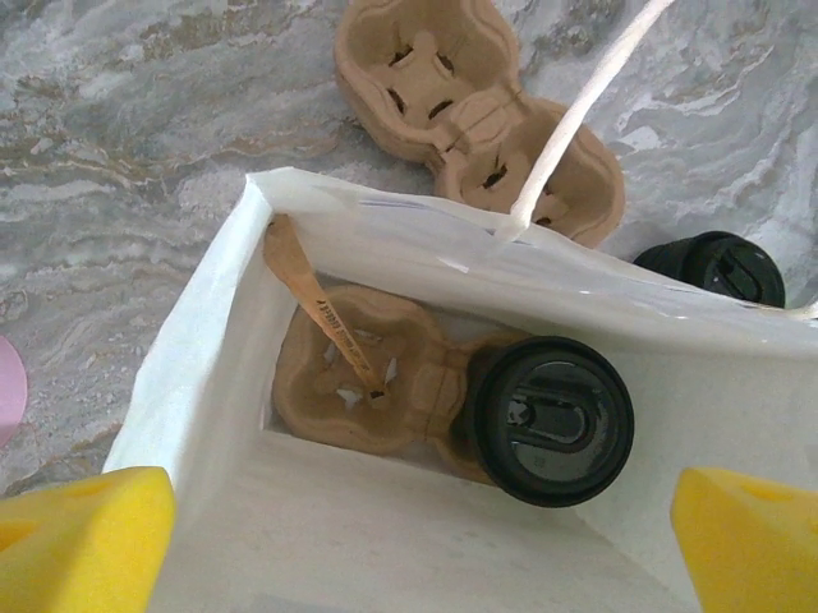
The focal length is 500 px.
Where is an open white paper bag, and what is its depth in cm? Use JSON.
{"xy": [192, 383], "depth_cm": 12.7}
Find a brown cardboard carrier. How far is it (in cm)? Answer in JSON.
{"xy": [352, 383], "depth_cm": 36.9}
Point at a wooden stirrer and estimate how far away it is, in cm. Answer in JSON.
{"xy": [317, 307], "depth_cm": 21.6}
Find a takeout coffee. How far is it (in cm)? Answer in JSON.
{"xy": [550, 419], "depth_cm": 25.3}
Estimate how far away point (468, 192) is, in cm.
35.3
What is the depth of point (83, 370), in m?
0.353
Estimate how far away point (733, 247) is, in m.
0.346
